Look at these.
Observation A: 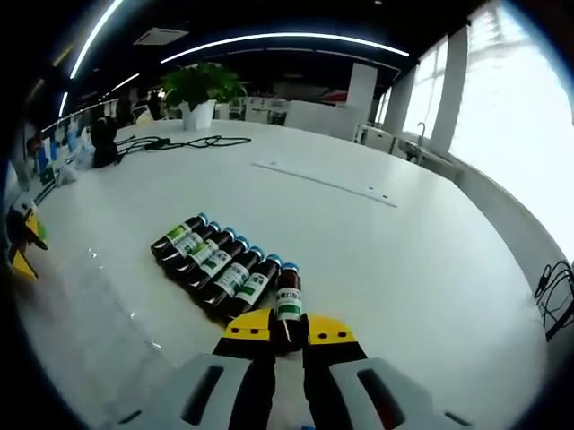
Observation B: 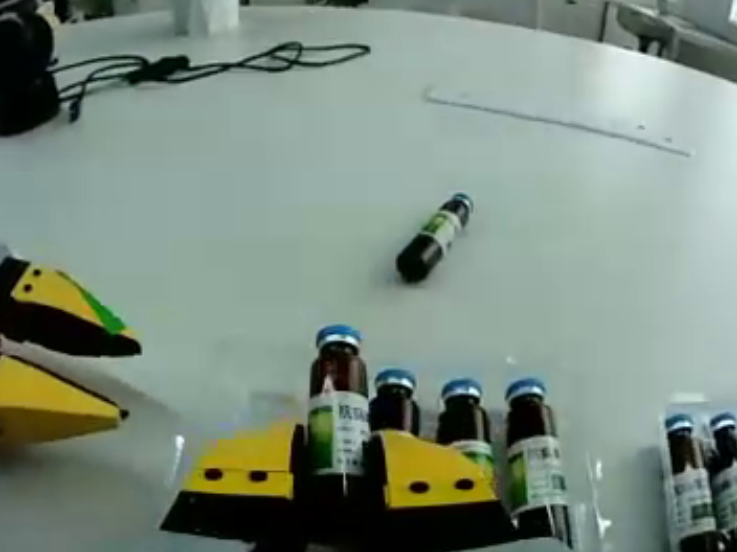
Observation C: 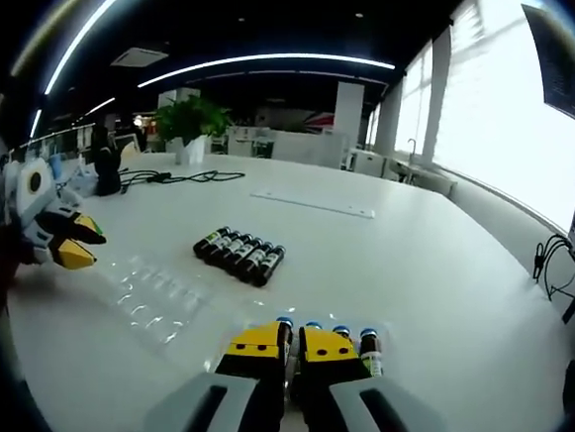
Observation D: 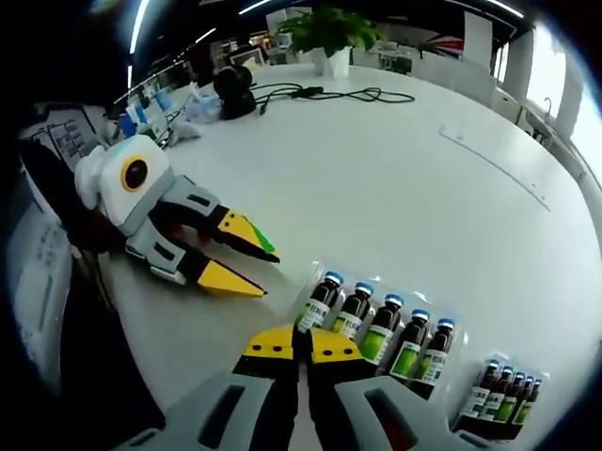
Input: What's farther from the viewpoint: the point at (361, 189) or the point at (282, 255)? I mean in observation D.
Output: the point at (361, 189)
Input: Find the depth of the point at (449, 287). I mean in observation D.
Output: 0.142 meters
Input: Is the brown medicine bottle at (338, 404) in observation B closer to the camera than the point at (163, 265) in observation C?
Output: yes
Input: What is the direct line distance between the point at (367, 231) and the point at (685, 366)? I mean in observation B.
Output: 0.190 meters
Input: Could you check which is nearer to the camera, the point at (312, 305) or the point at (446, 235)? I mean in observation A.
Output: the point at (312, 305)
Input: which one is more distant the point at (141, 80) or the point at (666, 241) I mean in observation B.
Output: the point at (141, 80)
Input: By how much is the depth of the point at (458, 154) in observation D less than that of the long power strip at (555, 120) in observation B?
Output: 0.141 meters
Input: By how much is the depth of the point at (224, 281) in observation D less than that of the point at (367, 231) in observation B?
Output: 0.124 meters
